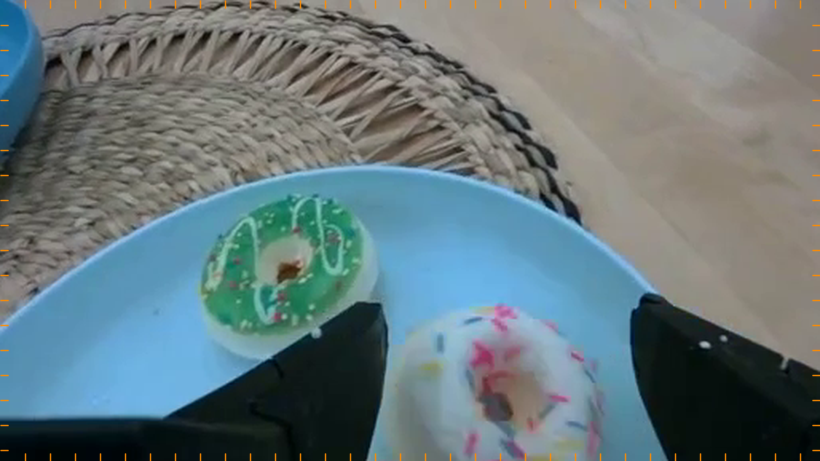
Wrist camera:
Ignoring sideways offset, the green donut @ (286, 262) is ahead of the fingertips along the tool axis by 3.1cm.
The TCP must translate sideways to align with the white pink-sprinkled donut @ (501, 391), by 0.2cm to the left.
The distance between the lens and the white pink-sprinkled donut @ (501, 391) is 10.6cm.
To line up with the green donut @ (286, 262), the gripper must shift left.
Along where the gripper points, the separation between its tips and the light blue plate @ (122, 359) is 2.2cm.
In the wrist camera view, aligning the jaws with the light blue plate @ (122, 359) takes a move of 10.3cm to the left and 2.7cm down.
